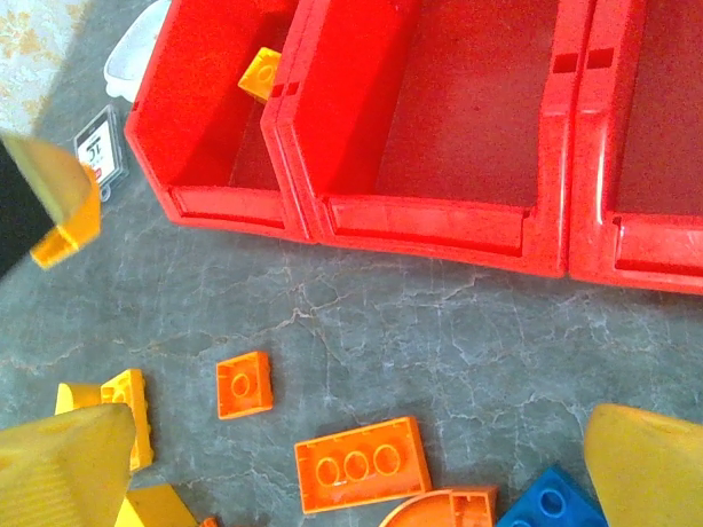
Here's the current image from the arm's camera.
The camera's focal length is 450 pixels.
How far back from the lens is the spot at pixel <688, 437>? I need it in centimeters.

7.4 centimeters

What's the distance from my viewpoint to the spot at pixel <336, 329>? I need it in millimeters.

247 millimeters

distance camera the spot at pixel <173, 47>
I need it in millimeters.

271 millimeters

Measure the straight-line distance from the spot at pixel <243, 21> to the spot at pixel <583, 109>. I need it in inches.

10.3 inches

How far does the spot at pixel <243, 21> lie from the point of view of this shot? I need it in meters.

0.310 meters

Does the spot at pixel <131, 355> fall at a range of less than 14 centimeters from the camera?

No

